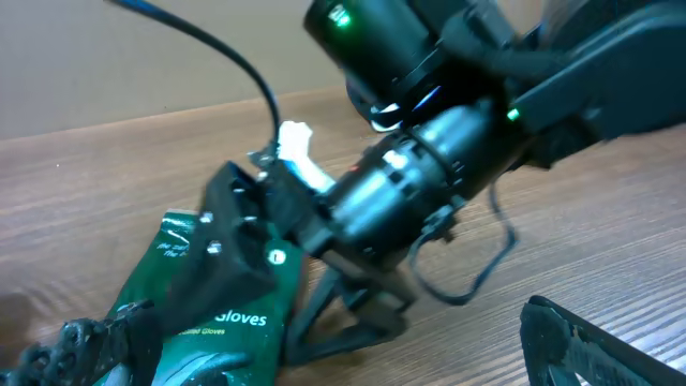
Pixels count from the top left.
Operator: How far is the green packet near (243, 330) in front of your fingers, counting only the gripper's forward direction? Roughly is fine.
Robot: 10 centimeters
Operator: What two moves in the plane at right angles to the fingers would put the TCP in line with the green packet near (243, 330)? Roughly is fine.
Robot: Left: 7 centimeters, down: 12 centimeters
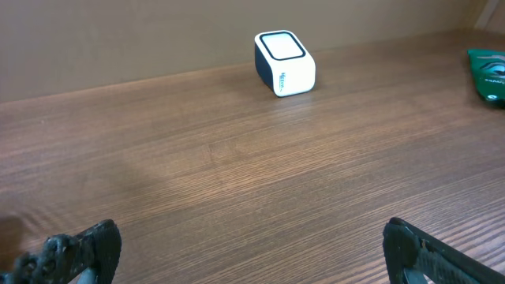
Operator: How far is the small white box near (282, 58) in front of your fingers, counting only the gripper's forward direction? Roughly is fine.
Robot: 42 centimeters
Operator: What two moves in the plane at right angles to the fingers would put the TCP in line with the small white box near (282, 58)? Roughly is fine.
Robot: Right: 5 centimeters, up: 0 centimeters
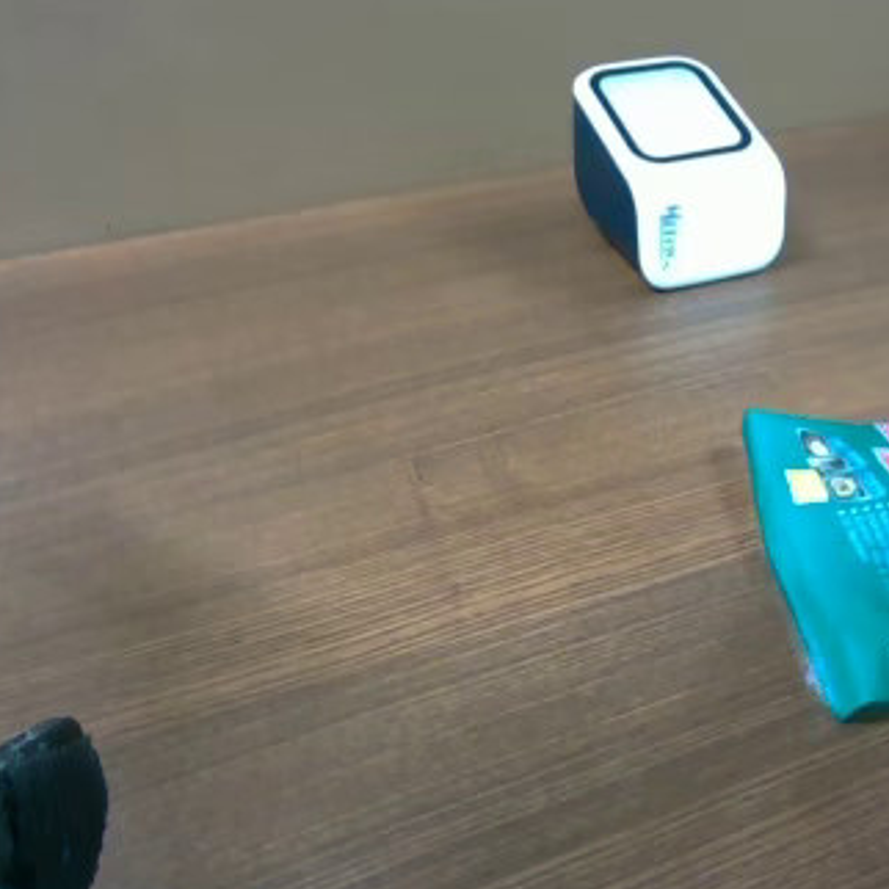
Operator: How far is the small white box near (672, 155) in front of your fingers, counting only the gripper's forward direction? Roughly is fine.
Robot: 42 centimeters
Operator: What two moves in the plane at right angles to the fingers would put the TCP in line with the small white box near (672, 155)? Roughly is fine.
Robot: Right: 5 centimeters, up: 0 centimeters
